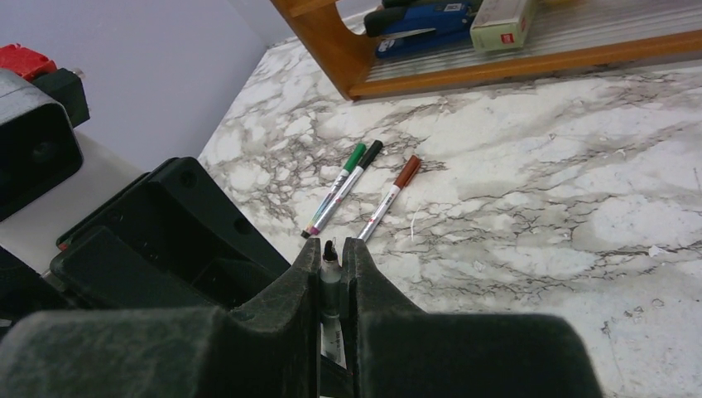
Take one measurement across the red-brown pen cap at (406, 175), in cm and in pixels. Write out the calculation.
True span ≈ 3.9 cm
Edge pixels: (399, 186), (418, 158)
Span in the image = √((418 − 399)² + (186 − 158)²) = 34 px
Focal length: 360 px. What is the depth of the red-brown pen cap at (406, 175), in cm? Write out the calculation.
Depth = focal length × true span ÷ span in the image = 360 × 3.9 ÷ 34 = 41.3 cm
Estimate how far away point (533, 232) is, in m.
0.30
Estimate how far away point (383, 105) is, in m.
0.50
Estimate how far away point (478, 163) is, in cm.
36.7
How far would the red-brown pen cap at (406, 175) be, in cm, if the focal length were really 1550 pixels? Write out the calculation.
Depth = focal length × true span ÷ span in the image = 1550 × 3.9 ÷ 34 = 177.8 cm
